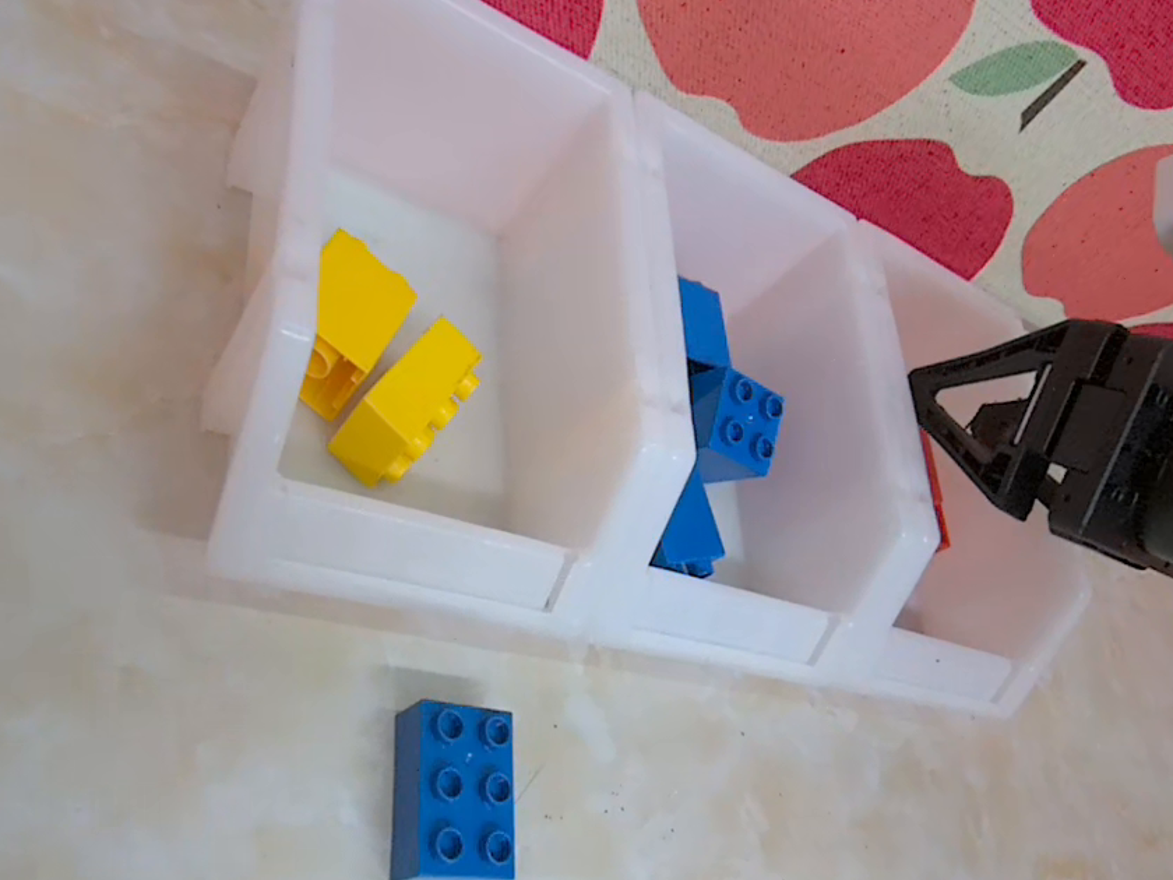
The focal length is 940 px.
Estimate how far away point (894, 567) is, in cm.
34.9
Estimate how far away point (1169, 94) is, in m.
0.548
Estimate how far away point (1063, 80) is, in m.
0.534
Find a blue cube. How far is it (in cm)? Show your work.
Position in the image: (448, 822)
Opposite edges: (394, 792), (513, 792)
Size in pixels = 513 − 394 = 119 px
Actual size ≈ 3.5 cm
Distance from the camera = focal length × actual size ÷ size in pixels = 940 × 3.5 ÷ 119 = 27.6 cm
